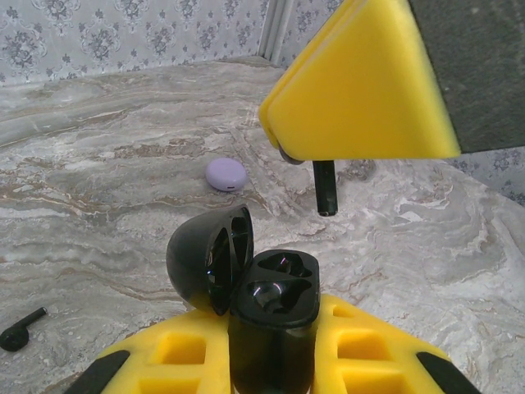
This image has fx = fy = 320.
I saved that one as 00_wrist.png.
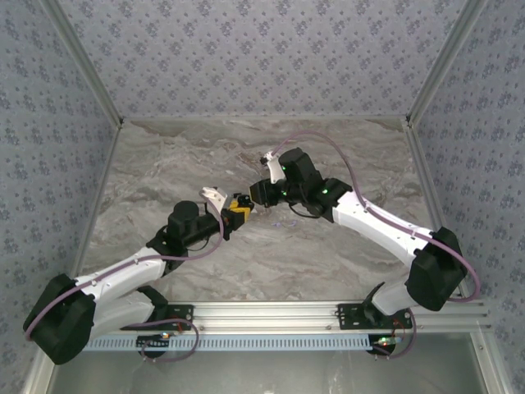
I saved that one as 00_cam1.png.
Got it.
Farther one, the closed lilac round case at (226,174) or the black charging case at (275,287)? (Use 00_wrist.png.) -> The closed lilac round case, by depth.
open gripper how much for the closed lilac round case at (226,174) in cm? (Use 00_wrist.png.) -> 5.0cm, roughly.
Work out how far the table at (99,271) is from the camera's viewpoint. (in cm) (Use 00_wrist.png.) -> 27.2cm.
